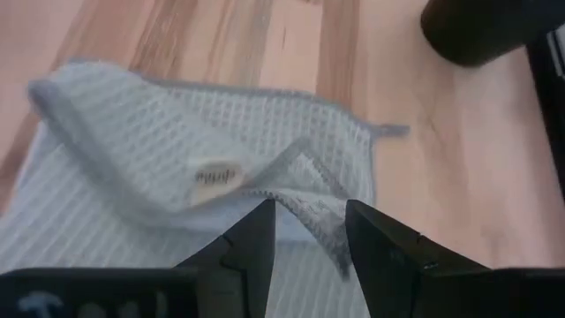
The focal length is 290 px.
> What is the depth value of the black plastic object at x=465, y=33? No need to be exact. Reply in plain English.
It's roughly 24 centimeters from the lens.
